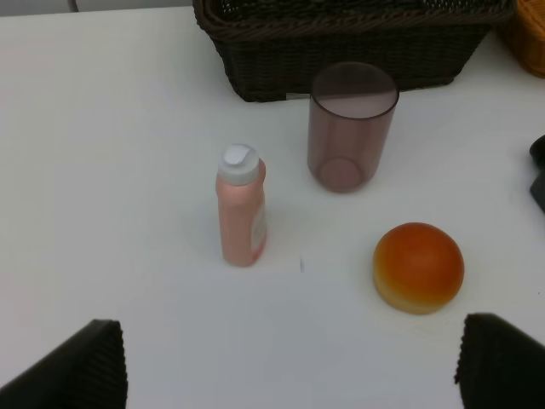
The z-distance from the camera to point 357,20 is 45.4 cm.
When point 517,38 and point 54,290 are compared by camera distance, the farther is point 517,38.
Between point 123,85 and point 214,332, the object deeper in the scene is point 123,85.
The direct distance between point 214,332 and the pink bottle at 242,208 works out to 10.1 cm.
The camera is separated from the pink bottle at 242,208 by 35.1 cm.
The distance between the lens and point 387,105 is 39.3 cm.
